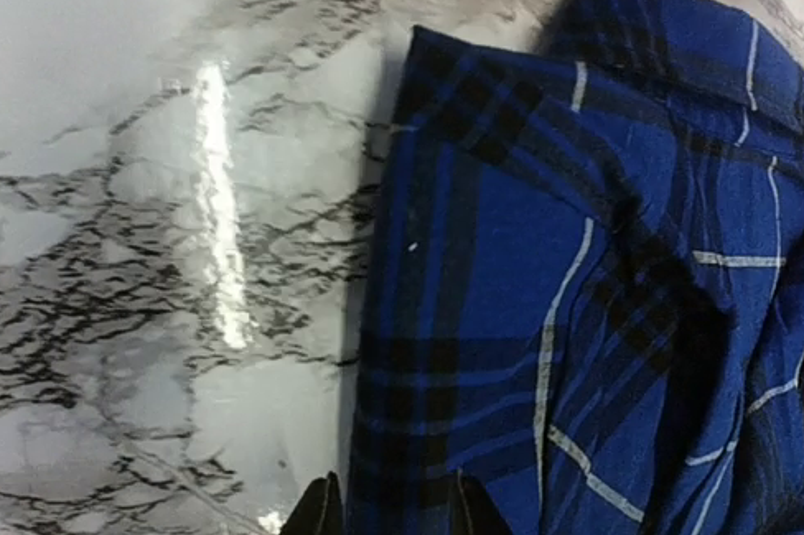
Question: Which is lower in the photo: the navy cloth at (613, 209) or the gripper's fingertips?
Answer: the gripper's fingertips

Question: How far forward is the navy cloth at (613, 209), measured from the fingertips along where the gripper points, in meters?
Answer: 0.063 meters

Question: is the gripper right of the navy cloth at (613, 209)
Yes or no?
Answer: no

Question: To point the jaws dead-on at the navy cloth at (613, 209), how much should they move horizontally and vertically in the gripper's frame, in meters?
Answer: right by 0.057 meters / up by 0.031 meters

